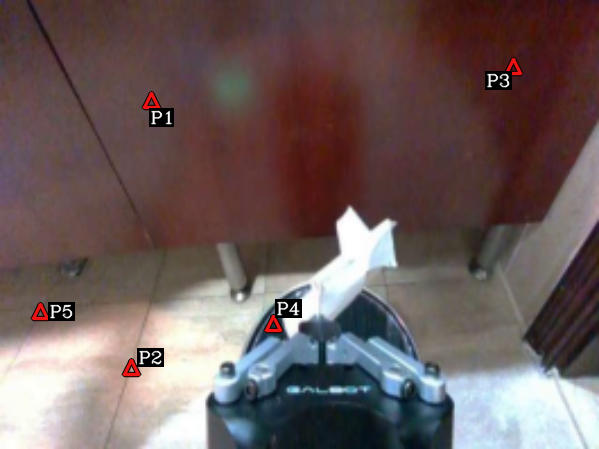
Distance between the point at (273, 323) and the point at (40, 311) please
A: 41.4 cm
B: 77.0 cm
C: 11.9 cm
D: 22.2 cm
B
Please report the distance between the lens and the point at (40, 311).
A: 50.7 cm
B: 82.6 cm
B
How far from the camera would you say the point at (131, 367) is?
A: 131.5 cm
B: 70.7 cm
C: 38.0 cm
B
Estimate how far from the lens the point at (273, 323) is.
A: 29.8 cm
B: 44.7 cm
B
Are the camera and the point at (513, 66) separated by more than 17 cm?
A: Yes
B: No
A
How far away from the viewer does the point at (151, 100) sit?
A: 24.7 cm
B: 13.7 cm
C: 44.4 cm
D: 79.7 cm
C
